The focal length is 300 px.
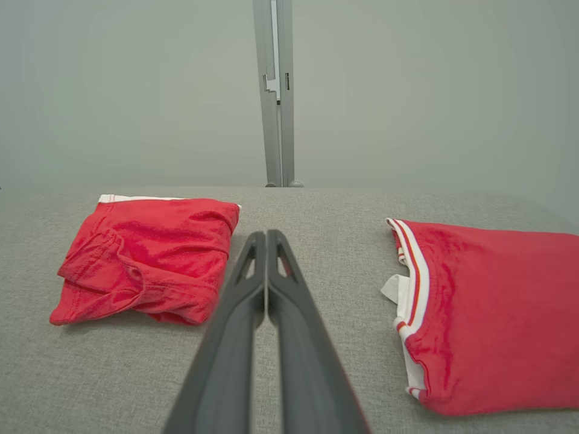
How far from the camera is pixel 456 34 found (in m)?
0.591

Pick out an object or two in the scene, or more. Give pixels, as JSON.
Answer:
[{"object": "garment", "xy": [148, 258]}]

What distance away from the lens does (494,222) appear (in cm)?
39.3

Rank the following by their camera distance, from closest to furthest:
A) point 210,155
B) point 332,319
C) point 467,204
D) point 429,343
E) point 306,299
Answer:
point 306,299, point 429,343, point 332,319, point 467,204, point 210,155

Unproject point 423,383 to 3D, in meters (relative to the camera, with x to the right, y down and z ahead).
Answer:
(0.087, 0.108, 0.203)

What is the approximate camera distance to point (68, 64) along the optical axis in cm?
69.1

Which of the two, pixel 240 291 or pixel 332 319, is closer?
pixel 240 291

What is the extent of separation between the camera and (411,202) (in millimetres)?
440

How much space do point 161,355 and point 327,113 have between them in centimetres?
61.9

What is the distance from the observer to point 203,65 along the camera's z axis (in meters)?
0.666

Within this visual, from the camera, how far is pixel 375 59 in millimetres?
632

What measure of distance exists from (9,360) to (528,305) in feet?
1.346

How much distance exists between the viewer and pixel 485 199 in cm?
45.8

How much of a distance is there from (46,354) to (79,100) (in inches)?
30.11

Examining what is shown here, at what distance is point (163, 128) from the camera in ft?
2.476

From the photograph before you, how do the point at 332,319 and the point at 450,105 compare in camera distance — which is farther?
the point at 450,105

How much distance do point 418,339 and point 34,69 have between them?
102.7cm

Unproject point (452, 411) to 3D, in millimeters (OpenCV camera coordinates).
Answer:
(95, 114, 183)
